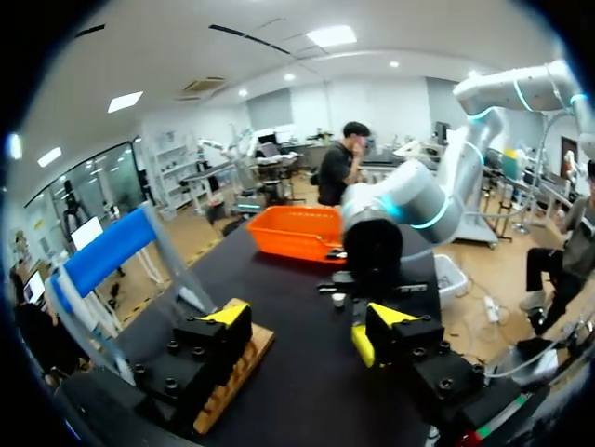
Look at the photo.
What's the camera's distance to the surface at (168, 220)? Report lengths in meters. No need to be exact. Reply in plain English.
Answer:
The camera is separated from the surface at (168, 220) by 3.4 meters.
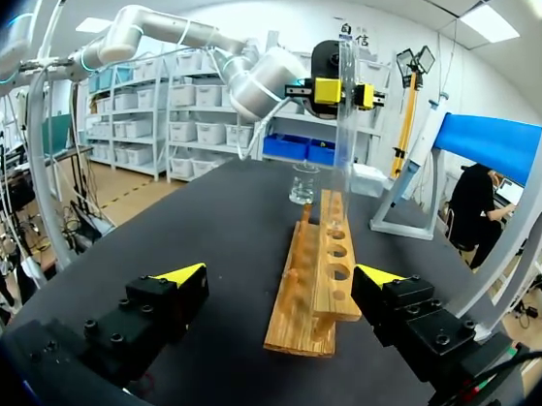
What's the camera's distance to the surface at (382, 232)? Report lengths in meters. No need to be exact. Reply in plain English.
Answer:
The camera is separated from the surface at (382, 232) by 0.4 meters.
